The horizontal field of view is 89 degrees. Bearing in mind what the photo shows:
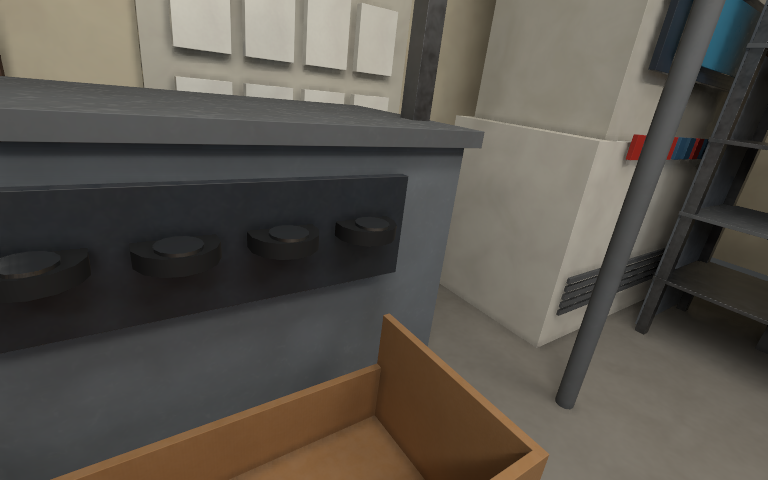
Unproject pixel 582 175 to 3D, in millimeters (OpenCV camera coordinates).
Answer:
(1157, -376, 2284)

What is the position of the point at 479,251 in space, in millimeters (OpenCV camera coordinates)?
(733, 88, 3009)

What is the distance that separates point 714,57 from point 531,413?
2475mm

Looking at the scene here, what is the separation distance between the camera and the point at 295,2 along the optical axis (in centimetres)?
242.2

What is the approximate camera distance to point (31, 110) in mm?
843

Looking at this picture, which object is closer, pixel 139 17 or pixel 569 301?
pixel 139 17

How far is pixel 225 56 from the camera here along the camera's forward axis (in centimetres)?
231.6

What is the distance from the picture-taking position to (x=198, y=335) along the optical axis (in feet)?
4.28

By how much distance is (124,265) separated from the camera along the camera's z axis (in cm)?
102.9

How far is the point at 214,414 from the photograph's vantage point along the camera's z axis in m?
1.46

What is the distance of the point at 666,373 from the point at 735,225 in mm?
1050

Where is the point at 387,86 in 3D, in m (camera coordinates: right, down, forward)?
(0.027, -1.173, 2.995)

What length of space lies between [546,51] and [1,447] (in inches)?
123.08

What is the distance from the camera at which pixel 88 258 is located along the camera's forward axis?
94.7cm

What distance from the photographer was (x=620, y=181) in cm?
249.3

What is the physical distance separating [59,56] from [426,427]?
8.004 feet

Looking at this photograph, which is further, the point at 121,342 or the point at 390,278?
the point at 390,278

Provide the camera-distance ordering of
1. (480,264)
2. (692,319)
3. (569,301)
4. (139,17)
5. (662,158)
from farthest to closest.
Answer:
(692,319) > (480,264) > (569,301) > (139,17) > (662,158)

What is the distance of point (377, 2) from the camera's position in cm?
271.3

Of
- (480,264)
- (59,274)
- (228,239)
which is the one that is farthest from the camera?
(480,264)

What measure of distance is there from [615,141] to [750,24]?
1.40m

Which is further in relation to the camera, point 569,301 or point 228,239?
point 569,301

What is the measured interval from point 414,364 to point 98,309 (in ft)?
3.11
